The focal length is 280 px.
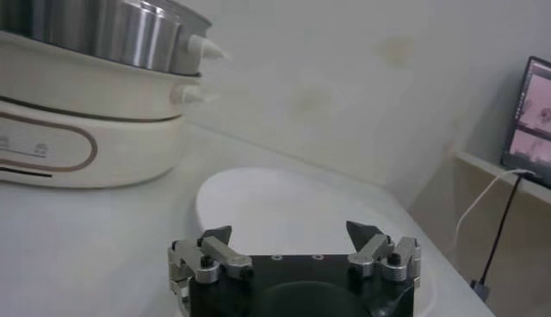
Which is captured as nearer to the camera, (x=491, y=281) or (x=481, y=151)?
(x=491, y=281)

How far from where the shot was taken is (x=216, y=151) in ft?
1.918

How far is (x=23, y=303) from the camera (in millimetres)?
191

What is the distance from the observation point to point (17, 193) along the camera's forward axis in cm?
28.5

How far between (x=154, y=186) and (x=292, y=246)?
7.91 inches

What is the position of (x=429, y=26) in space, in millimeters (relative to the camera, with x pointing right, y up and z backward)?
(344, 312, -637)

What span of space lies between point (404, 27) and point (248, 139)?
1.459ft

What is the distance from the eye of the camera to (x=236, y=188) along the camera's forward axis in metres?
0.421

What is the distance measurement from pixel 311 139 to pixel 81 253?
55.4 cm

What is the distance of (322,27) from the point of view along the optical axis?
64.0 centimetres

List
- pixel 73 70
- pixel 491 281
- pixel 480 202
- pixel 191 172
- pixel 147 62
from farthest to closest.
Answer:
pixel 480 202
pixel 491 281
pixel 191 172
pixel 147 62
pixel 73 70

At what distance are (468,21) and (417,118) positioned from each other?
0.235 meters

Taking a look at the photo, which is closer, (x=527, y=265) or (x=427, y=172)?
(x=527, y=265)

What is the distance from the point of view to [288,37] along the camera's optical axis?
0.646 meters

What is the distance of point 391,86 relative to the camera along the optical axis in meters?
0.678

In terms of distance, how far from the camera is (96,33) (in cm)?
25.6

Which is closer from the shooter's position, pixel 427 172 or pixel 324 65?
pixel 324 65

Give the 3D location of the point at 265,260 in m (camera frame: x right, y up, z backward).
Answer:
(-0.007, -0.055, -0.161)

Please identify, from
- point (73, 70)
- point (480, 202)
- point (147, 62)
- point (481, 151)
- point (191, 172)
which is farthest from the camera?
point (481, 151)

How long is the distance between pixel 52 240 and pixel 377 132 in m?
0.663

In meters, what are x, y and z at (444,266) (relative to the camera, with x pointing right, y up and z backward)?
(0.261, -0.161, -0.440)

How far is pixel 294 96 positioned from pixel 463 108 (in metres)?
0.420

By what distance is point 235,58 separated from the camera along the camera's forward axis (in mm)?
660
